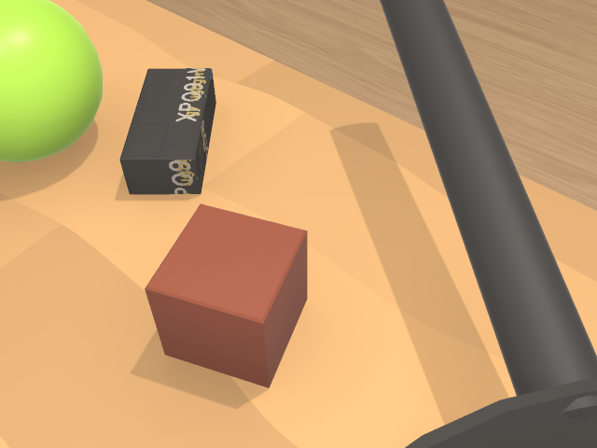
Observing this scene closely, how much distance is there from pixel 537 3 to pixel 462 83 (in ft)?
6.986

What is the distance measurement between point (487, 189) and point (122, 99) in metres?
0.195

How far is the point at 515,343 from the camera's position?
0.160m

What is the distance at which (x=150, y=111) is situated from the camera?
26.5 cm

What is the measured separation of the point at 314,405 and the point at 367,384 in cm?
1.8

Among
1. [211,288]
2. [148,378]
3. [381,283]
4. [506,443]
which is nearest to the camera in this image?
[506,443]

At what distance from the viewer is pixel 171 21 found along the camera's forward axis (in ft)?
1.175

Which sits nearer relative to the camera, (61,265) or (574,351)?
(574,351)

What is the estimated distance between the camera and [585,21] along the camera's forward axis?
1.995 metres

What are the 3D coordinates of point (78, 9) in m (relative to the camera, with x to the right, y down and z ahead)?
(-0.129, -0.126, 0.368)

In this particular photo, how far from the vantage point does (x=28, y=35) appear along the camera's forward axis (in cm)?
23.3

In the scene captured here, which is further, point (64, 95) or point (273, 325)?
point (64, 95)

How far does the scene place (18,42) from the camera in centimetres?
23.1

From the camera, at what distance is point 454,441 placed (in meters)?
0.140

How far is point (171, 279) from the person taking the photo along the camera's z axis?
0.596 ft

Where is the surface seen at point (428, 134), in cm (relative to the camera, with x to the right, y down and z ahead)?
(4.3, -2.9, 20.5)

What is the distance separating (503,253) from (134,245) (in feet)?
0.452
